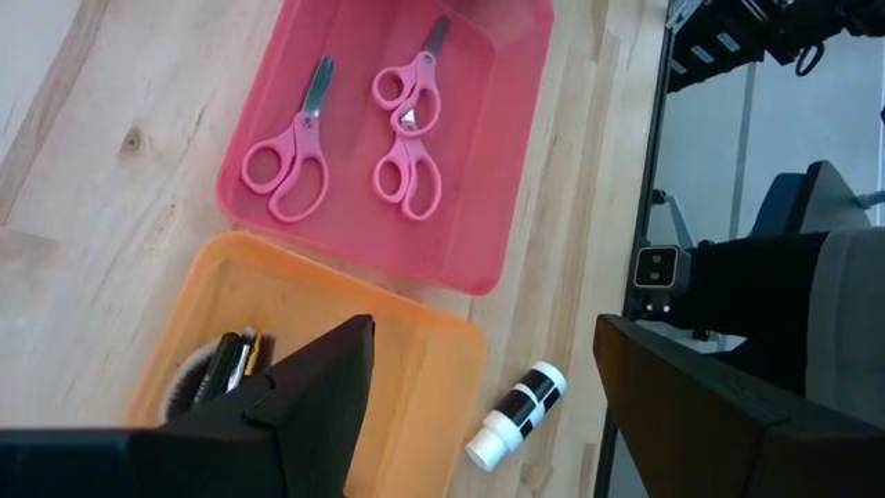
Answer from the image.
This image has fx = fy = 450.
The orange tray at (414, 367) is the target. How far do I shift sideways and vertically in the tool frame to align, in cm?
left: 3.6; down: 14.5

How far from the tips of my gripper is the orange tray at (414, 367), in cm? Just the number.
24.9

